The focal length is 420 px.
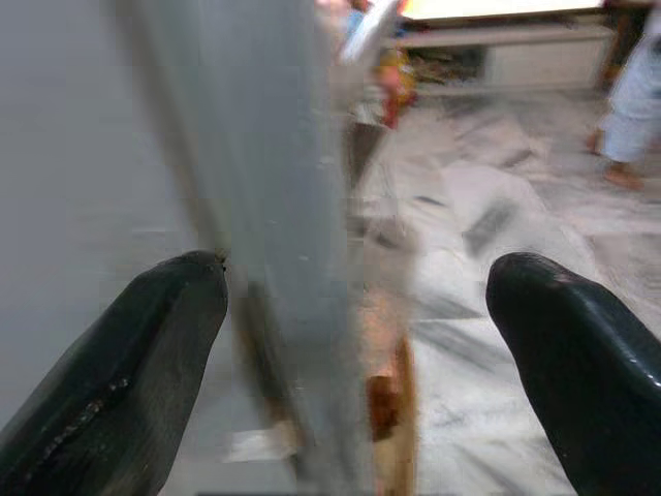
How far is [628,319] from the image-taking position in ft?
0.22

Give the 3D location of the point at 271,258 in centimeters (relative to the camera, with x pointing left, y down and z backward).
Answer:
(1.8, 0.3, -12.4)

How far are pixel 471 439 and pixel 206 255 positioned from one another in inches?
36.68

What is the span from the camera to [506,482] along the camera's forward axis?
826 mm

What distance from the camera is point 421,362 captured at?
978 millimetres

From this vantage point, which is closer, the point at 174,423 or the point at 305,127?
the point at 174,423

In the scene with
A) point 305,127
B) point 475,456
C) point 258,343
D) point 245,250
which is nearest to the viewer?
point 305,127

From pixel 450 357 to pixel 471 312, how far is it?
137 millimetres

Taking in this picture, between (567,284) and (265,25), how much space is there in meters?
0.08

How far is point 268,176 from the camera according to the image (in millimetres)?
104

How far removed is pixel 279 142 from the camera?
10.1 centimetres

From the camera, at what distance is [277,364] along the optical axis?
16.0 centimetres

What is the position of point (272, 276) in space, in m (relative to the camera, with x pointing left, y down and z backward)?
(0.019, 0.009, -0.128)

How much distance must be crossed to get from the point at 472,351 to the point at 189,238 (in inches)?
38.41

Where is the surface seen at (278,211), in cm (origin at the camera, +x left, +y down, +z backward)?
(1.4, -1.0, -11.1)

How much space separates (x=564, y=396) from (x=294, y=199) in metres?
0.07

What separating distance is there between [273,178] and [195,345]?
4.4 centimetres

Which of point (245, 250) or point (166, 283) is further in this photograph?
point (245, 250)

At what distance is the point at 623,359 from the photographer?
0.06 meters

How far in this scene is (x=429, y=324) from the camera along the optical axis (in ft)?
3.40

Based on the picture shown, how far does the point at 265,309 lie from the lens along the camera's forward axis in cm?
13.9

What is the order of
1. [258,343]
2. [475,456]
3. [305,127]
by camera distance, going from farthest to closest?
1. [475,456]
2. [258,343]
3. [305,127]

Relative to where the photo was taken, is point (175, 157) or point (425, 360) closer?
point (175, 157)
